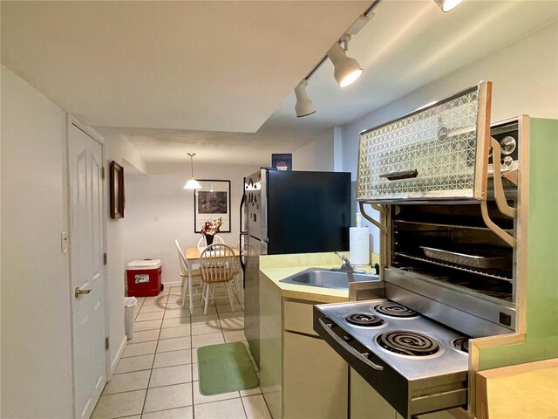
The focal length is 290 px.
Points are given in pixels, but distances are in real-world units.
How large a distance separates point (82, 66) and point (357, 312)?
153cm

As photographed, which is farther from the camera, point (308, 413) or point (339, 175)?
point (339, 175)

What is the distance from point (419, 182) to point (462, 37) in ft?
2.80

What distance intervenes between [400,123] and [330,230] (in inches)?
61.0

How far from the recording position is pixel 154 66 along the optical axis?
1151mm

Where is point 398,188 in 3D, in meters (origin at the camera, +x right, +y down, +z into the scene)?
(0.47, -0.08, 1.15)

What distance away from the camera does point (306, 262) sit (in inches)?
99.4

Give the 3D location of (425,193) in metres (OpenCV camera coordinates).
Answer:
(0.50, -0.06, 1.00)

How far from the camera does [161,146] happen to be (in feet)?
12.8

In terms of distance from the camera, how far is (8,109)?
3.77 feet

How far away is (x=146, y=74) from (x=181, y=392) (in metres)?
2.31

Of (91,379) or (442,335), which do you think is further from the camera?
(91,379)

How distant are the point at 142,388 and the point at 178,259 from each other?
3.19 meters

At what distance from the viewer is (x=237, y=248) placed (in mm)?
4793

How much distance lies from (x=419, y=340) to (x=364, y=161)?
790 mm

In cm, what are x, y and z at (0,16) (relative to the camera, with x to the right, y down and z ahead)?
(-78, -54, 82)

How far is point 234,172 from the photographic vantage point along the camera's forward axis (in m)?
5.77

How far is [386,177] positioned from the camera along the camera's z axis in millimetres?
1193

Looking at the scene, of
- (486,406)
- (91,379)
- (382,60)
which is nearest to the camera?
(486,406)

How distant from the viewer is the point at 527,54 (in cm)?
135

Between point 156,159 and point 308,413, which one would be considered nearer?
point 308,413

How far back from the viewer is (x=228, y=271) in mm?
4098

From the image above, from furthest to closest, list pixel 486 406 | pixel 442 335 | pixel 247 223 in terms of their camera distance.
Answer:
pixel 247 223, pixel 442 335, pixel 486 406
